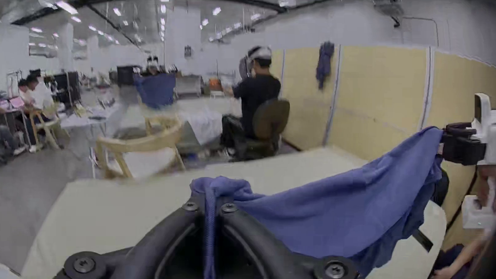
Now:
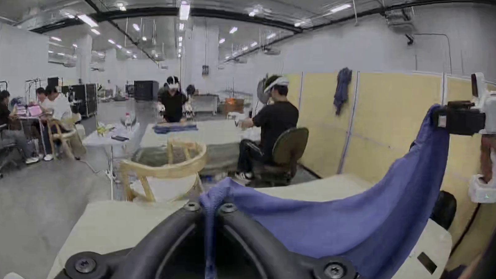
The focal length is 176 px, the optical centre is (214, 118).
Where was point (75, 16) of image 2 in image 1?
[55, 5]
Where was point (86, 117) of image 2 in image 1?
[69, 106]
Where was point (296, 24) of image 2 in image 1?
[280, 3]
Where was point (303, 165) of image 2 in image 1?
[284, 138]
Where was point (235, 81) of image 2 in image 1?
[219, 63]
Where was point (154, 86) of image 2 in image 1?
[137, 71]
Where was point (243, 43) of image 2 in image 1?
[226, 24]
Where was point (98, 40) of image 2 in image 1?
[79, 28]
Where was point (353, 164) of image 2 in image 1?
[337, 136]
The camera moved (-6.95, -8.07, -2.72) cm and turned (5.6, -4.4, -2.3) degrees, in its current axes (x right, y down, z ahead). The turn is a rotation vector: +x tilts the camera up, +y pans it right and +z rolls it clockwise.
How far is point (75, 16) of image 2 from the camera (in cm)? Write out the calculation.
In image 1: (55, 5)
Lens distortion: too large to triangulate
Depth by eye ≈ 429.0 cm
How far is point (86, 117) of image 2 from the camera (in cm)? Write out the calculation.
In image 1: (69, 106)
Lens distortion: too large to triangulate
Depth by eye ≈ 522.8 cm
